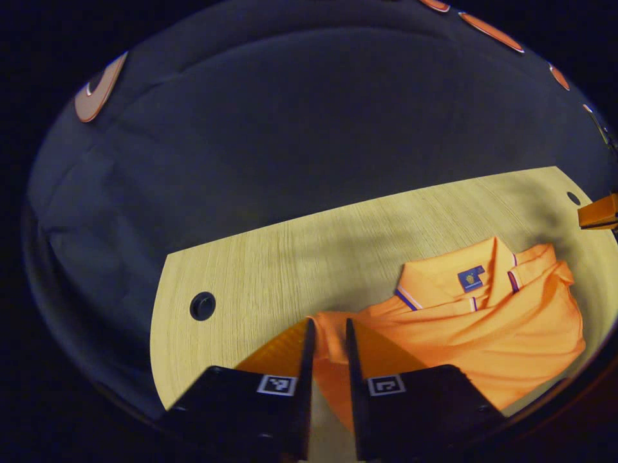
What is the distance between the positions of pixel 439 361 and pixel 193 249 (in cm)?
47.1

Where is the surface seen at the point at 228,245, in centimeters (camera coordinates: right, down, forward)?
(-15.3, 2.9, 36.9)

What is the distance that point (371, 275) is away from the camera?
0.827 feet

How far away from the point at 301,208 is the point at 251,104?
0.676ft

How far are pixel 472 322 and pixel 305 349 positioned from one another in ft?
0.67

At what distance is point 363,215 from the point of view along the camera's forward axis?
0.33 metres

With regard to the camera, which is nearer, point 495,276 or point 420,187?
point 495,276

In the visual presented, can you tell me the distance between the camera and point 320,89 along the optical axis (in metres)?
0.18

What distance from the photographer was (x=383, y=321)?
20.2cm

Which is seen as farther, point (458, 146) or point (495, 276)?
point (458, 146)

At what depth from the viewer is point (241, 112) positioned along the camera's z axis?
0.643ft

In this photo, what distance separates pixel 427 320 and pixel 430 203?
0.22 meters

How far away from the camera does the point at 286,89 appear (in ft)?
0.59

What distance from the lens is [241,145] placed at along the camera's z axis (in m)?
0.23

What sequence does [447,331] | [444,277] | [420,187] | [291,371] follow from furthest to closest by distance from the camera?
1. [420,187]
2. [444,277]
3. [447,331]
4. [291,371]

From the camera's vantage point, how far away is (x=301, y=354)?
8.8cm

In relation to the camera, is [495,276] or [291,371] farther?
[495,276]

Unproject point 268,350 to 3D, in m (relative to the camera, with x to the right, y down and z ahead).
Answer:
(-0.024, 0.072, 0.093)

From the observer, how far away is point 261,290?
11.13 inches

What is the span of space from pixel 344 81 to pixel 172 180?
0.28 m

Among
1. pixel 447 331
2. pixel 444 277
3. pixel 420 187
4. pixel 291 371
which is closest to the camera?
pixel 291 371

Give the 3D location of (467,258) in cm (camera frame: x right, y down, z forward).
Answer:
(21.6, 4.1, 22.0)

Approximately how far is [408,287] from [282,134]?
26.6 cm
